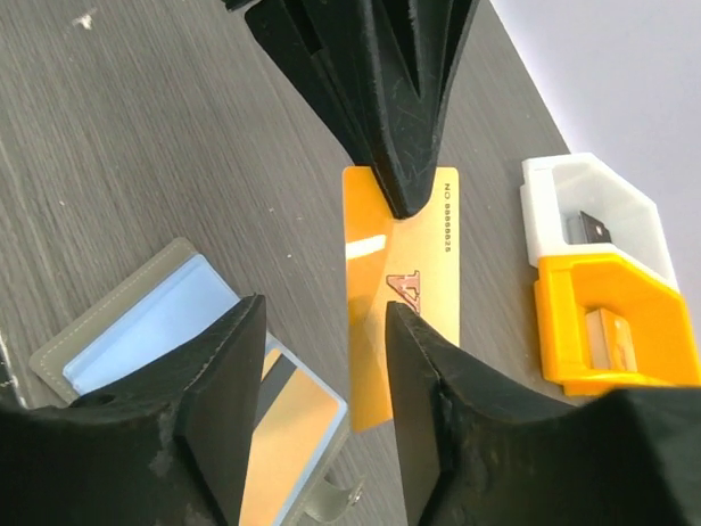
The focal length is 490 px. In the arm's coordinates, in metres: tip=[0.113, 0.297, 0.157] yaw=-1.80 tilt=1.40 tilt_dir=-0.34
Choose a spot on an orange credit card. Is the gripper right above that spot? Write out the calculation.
Orange credit card: at (400, 252)
Spot straight below the gripper: (168, 393)
Error right in the image ≈ 0.025 m
Error up in the image ≈ 0.022 m
Image right, in the arm's axes = (cos(yaw), sin(yaw)) = (cos(-1.80), sin(-1.80)) = (-0.227, -0.974)
Image up, in the arm's axes = (-sin(yaw), cos(yaw)) = (0.974, -0.227)
Move = error right × image right + error up × image up = 0.025 × (-0.227, -0.974) + 0.022 × (0.974, -0.227) = (0.016, -0.029) m
Target = tip + move = (0.113, 0.297) + (0.016, -0.029) = (0.129, 0.268) m
Distance to move = √(0.016² + (-0.029)²) = 0.033 m
Lined up (within 0.02 m)? 0.033 ≥ 0.02, so no
